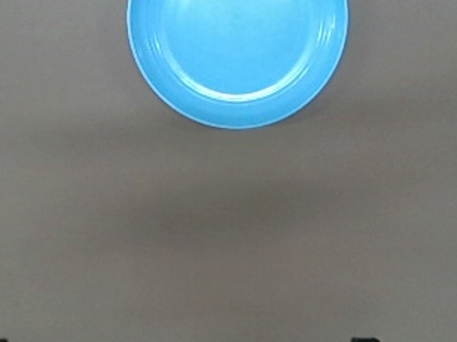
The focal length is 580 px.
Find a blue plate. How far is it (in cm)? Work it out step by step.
Pixel: (237, 8)
Endpoints: (128, 17), (347, 17)
Size in pixels = 347 − 128 = 219 px
Actual size ≈ 19.7 cm
Depth = focal length × actual size / size in pixels = 580 × 19.7 / 219 = 52.2 cm
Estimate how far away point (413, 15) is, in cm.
53.7
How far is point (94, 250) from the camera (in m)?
0.595
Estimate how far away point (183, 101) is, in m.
0.540
